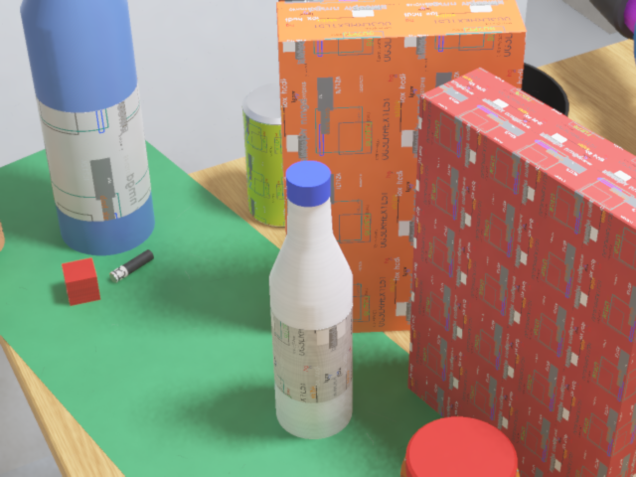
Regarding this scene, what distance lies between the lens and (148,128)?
1.596 meters

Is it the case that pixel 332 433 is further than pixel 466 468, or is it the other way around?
pixel 332 433

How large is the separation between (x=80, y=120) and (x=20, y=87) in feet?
1.483

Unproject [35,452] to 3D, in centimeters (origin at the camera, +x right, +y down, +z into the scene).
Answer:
(-40.8, 30.9, 182.4)

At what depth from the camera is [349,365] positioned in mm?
949

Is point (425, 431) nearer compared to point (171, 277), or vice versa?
point (425, 431)

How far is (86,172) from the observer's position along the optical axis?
1092 millimetres

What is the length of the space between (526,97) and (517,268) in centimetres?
11.3

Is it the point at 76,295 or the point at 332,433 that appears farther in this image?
the point at 76,295

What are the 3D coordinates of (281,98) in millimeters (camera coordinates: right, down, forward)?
(-26, -101, 915)

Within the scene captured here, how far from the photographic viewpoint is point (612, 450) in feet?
2.725

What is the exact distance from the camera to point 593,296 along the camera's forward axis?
2.563 feet

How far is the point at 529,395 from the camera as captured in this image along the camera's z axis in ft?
2.891

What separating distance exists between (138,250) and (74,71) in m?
0.198

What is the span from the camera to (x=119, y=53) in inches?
40.96

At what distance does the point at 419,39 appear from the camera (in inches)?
35.04

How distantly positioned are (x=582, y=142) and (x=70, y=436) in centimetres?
45.8
